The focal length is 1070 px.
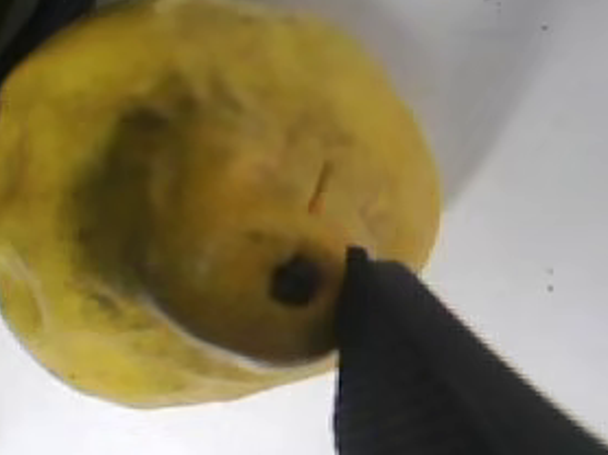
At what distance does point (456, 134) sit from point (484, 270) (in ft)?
0.08

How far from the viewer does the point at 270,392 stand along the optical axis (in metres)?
0.21

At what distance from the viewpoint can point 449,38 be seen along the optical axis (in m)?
0.20

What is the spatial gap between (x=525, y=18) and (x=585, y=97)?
0.02m

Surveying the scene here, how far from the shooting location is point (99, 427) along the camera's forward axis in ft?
0.72

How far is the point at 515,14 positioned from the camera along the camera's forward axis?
0.20 metres

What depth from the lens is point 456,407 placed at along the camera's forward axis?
9.1cm

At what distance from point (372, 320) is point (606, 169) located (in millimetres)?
107

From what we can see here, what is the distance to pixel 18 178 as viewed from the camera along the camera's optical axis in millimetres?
152

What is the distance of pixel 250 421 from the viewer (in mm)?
216

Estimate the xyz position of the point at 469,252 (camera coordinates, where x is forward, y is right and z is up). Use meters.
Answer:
(0.207, 0.030, -0.004)

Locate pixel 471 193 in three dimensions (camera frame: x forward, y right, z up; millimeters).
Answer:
(205, 31, 7)

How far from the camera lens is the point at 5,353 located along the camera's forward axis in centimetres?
21.9

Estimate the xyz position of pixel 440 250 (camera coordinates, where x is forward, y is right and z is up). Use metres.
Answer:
(0.207, 0.025, -0.004)

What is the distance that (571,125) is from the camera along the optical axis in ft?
0.66
